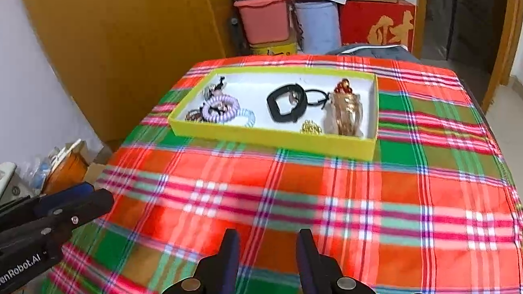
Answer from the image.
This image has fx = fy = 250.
is the black elastic at (298, 112) thinner than 9.1 centimeters across
A: Yes B: No
=> A
Is the yellow box at (358, 148) or is the black elastic at (298, 112) the farther one from the camera?
A: the yellow box B: the black elastic
=> B
